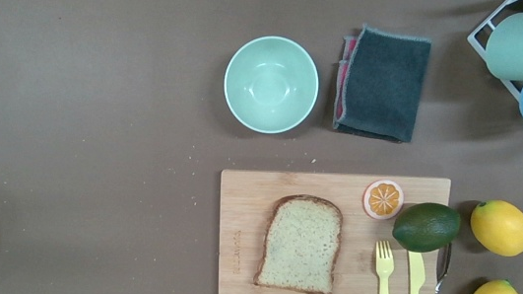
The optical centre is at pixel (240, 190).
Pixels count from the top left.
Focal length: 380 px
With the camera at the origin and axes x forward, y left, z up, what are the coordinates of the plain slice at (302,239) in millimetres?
(544, -88, -69)
